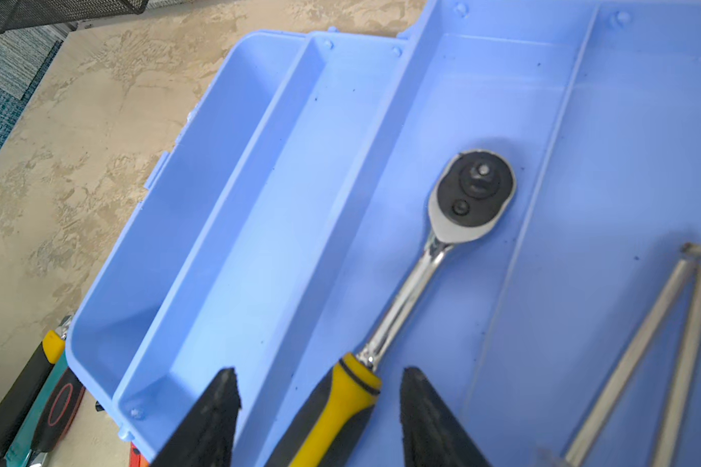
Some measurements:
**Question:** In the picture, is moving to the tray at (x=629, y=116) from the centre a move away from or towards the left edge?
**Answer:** Away from

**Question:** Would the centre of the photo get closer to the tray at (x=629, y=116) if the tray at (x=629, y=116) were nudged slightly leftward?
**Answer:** Yes

